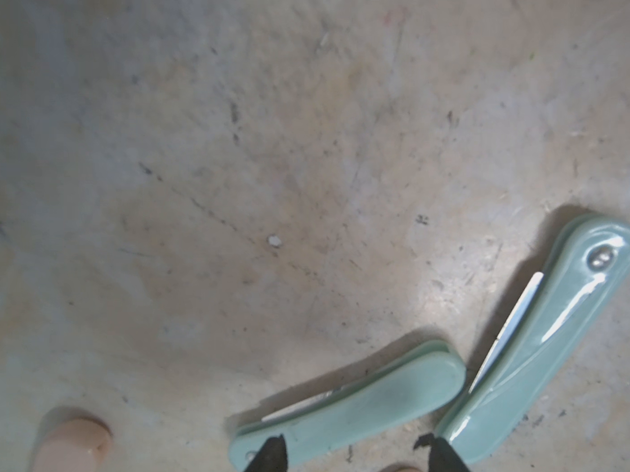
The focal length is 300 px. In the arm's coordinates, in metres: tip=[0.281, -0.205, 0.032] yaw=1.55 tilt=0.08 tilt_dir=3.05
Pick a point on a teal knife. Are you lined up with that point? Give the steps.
Teal knife: pixel (354, 411)
Going straight down, the gripper lands at: (347, 396)
Gap right in the picture ≈ 0.003 m
Gap up in the picture ≈ -0.006 m
Picture right, in the arm's axes = (cos(yaw), sin(yaw)) = (cos(1.55), sin(1.55)) = (0.021, 1.000)
Picture up, in the arm's axes = (-sin(yaw), cos(yaw)) = (-1.000, 0.021)
Move = gap right · picture right + gap up · picture up = 0.003 · (0.021, 1.000) + (-0.006) · (-1.000, 0.021) = (0.006, 0.003) m
Goal = tip + move = (0.281, -0.205) + (0.006, 0.003) = (0.287, -0.202) m
Distance to move = √(0.006² + 0.003²) = 0.007 m
Lined up (within 0.02 m)? 0.007 < 0.02, so yes
